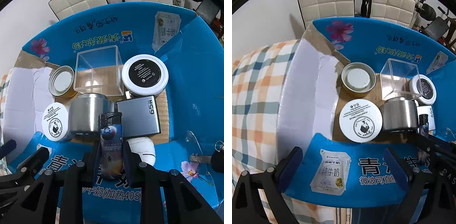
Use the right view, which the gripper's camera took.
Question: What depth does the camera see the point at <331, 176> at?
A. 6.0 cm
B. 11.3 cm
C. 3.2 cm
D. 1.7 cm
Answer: B

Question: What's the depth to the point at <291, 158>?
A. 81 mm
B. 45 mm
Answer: A

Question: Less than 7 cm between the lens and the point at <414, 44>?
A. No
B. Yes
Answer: A

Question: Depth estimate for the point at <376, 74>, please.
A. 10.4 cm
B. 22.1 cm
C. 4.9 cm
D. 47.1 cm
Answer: B

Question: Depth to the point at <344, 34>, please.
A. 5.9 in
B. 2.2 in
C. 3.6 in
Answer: A

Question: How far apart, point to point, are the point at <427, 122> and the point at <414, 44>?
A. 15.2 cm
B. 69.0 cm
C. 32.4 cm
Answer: A

